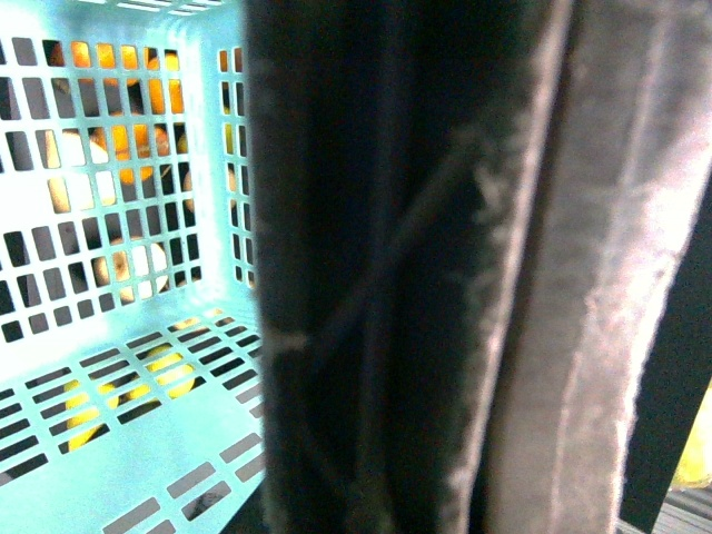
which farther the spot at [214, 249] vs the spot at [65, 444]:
The spot at [214, 249].
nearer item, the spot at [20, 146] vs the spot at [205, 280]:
The spot at [20, 146].
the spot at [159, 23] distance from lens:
25.8cm.
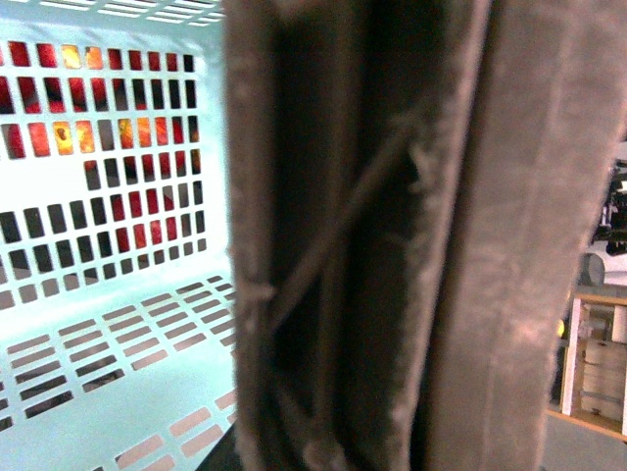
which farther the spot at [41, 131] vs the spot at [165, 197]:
The spot at [165, 197].
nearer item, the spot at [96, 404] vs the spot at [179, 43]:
The spot at [96, 404].
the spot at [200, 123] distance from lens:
30.8cm.
